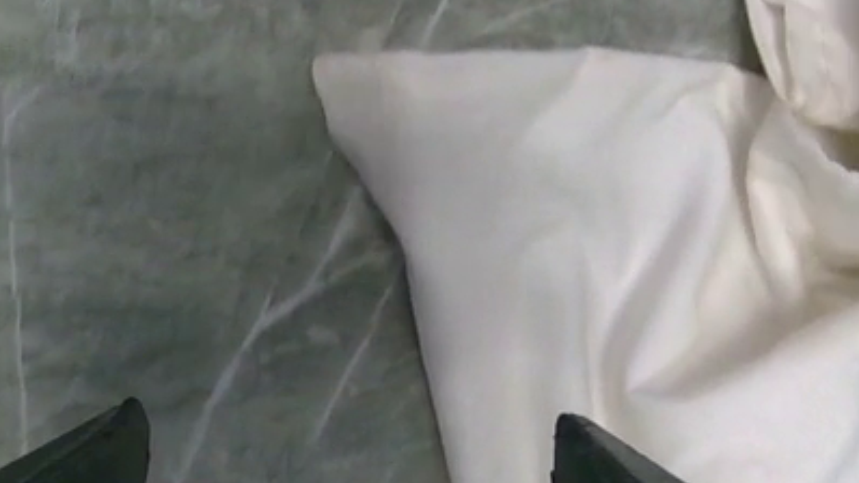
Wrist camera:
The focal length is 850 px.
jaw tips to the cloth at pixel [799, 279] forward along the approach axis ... 0.091 m.
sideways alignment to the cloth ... 0.129 m to the right.
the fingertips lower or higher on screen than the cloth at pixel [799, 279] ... Lower.
